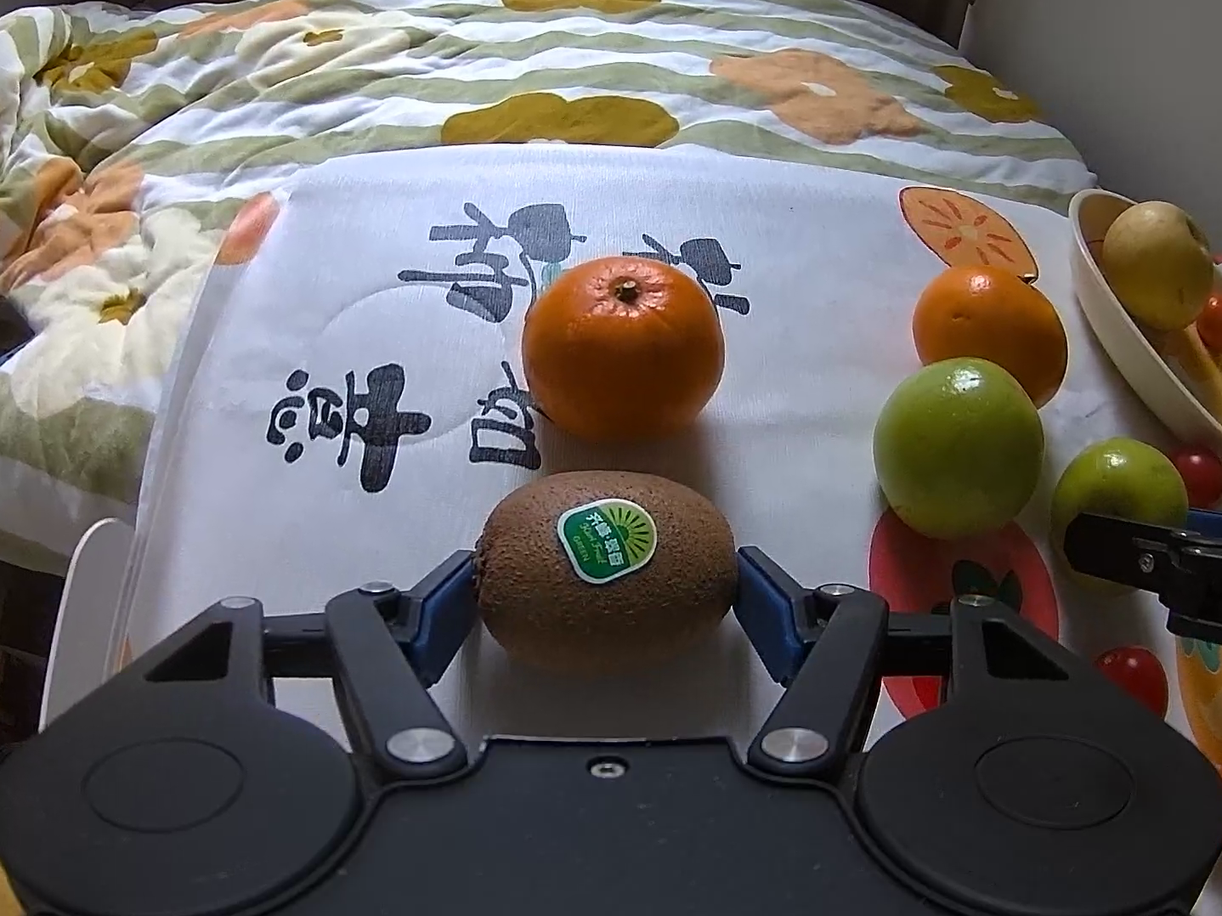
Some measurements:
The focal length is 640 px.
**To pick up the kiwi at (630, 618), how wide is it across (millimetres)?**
55 mm.

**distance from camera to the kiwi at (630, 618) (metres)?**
0.123 m.

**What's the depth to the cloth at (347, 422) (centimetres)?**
19.0 cm.

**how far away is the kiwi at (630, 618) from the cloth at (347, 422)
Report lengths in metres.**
0.117 m.

